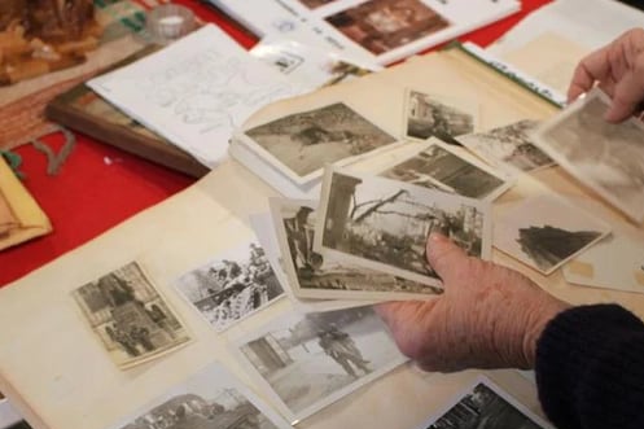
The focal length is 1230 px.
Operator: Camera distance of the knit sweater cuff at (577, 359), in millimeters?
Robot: 787 millimeters
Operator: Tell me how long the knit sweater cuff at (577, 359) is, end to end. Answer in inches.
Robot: 3.2 inches
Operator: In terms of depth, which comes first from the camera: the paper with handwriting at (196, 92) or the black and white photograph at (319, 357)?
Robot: The black and white photograph
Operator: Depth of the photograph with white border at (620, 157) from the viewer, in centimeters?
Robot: 106.1 centimeters
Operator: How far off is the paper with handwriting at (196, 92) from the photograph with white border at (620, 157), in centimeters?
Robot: 39.1 centimeters
